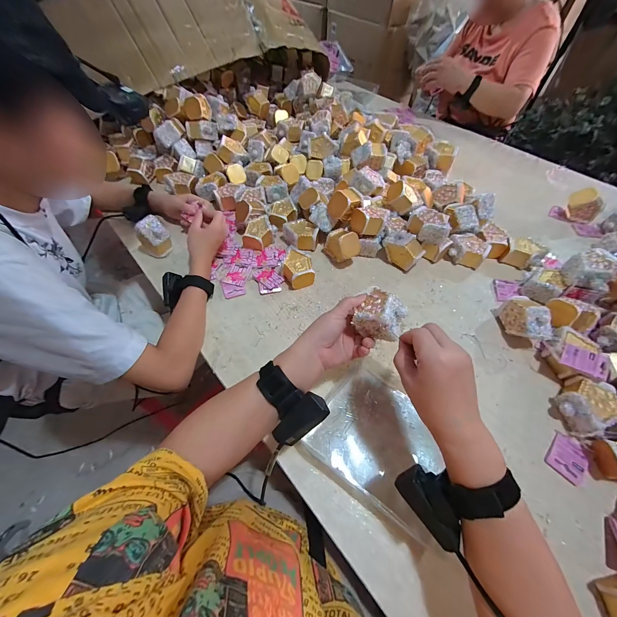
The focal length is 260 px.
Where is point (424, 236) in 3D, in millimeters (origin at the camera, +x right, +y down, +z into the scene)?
(249, -154, 569)

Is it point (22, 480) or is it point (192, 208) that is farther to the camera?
point (22, 480)

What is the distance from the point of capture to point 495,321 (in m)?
0.52

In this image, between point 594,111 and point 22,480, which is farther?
point 594,111

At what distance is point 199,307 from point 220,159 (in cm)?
46.6

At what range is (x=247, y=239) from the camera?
2.000 ft

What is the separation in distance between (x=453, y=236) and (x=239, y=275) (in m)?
0.49

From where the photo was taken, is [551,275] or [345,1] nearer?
[551,275]

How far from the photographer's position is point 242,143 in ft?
2.53

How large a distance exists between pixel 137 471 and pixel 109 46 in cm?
98.6

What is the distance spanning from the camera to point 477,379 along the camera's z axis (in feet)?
1.52

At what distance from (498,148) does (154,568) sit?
4.178 ft

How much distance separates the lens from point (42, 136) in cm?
35.3

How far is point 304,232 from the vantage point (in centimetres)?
60.9

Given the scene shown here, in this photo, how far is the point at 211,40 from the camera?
29.38 inches

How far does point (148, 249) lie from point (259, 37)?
0.73 metres

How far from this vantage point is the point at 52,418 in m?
1.10

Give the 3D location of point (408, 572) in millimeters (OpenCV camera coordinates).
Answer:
(122, 324, 325)

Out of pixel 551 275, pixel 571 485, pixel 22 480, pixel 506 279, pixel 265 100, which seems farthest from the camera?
pixel 22 480

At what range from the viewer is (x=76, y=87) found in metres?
0.35

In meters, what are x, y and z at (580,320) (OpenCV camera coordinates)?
(0.477, 0.021, 0.464)

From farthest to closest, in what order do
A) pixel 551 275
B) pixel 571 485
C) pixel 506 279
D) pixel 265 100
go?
pixel 265 100
pixel 506 279
pixel 551 275
pixel 571 485

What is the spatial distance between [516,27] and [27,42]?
129.4 centimetres
